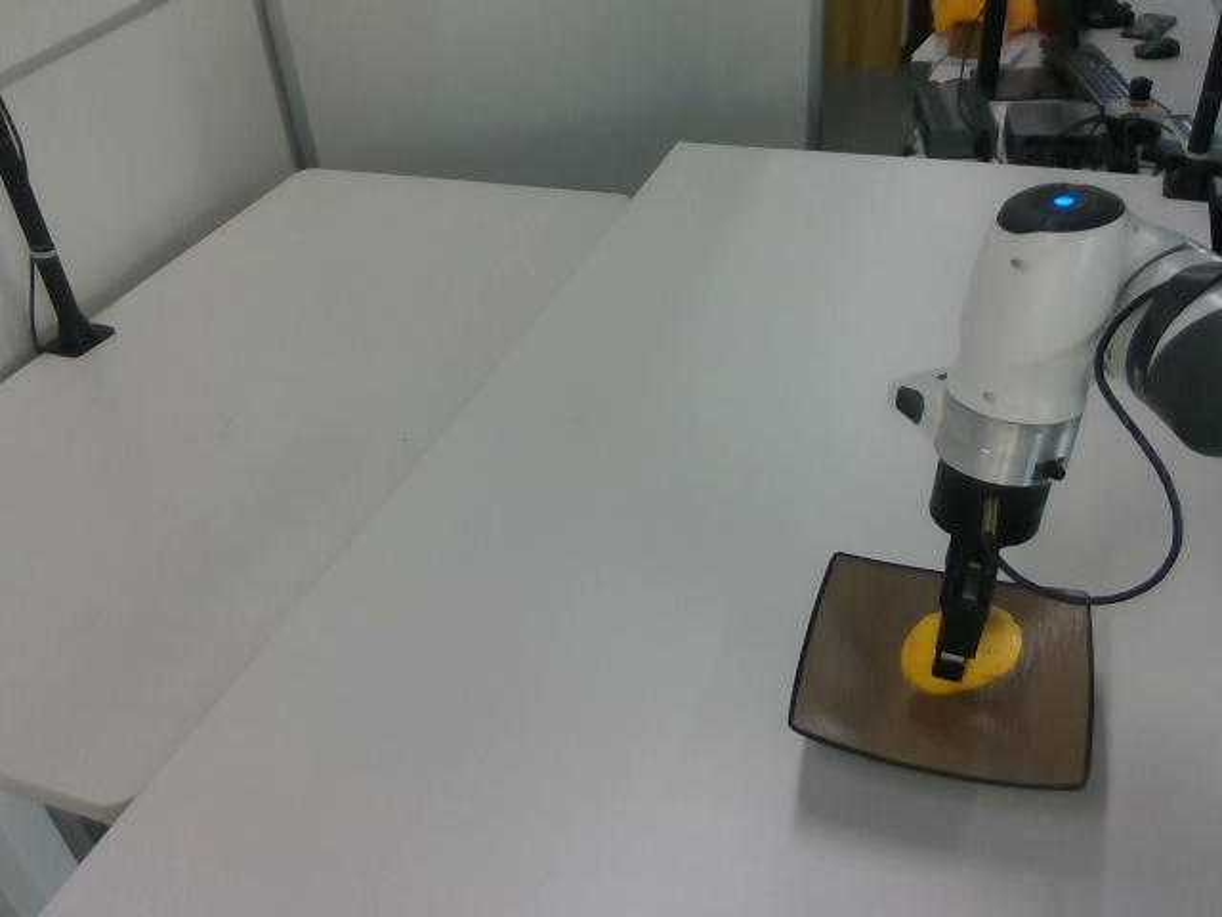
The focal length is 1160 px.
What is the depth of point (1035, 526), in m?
0.792
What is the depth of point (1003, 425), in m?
0.732
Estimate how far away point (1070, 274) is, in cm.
67.6
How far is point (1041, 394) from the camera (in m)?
0.719
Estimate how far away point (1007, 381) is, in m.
0.721
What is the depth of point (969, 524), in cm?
78.5
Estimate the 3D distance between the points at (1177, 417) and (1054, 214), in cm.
13.7
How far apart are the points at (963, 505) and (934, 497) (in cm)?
3.1
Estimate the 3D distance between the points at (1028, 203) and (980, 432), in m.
0.144
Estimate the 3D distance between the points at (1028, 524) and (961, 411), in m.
0.098
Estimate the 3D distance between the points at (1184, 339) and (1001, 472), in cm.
13.6
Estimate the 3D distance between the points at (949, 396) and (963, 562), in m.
0.120
